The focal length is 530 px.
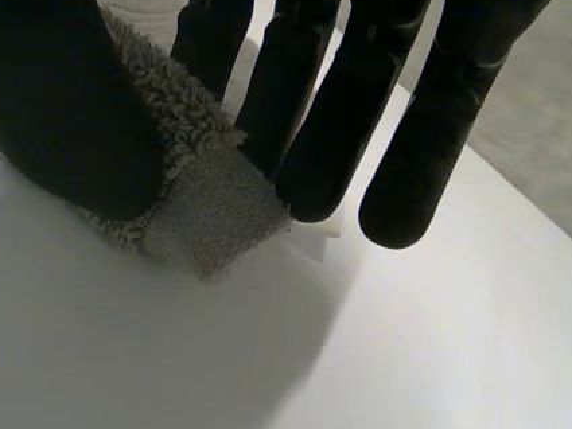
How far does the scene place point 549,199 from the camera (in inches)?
21.53

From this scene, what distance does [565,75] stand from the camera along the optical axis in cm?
51.5

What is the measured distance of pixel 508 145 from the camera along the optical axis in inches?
21.60

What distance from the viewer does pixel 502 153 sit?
552mm
